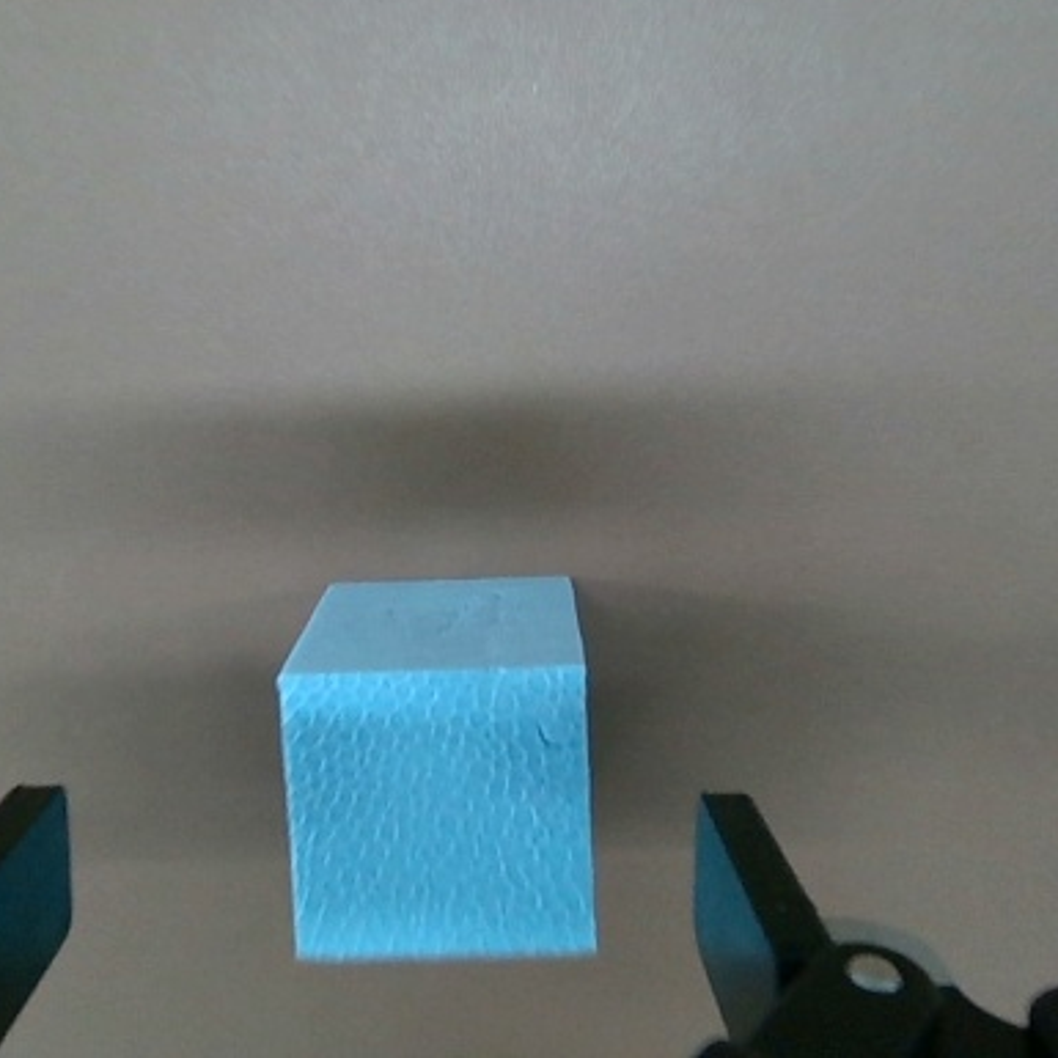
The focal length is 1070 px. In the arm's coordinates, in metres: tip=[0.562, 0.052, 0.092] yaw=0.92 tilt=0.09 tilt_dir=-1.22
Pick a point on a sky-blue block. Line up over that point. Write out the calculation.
Sky-blue block: pixel (430, 693)
Going straight down, the gripper lands at: (410, 703)
Gap right in the image ≈ 0.004 m
Gap up in the image ≈ 0.002 m
Image right, in the arm's axes = (cos(yaw), sin(yaw)) = (cos(0.92), sin(0.92)) = (0.606, 0.796)
Image up, in the arm's axes = (-sin(yaw), cos(yaw)) = (-0.796, 0.606)
Move = gap right × image right + gap up × image up = 0.004 × (0.606, 0.796) + 0.002 × (-0.796, 0.606) = (0.001, 0.004) m
New position = tip + move = (0.562, 0.052) + (0.001, 0.004) = (0.563, 0.056) m
Distance to move = √(0.001² + 0.004²) = 0.004 m
Lined up before moving (within 0.02 m)? 0.004 < 0.02, so yes
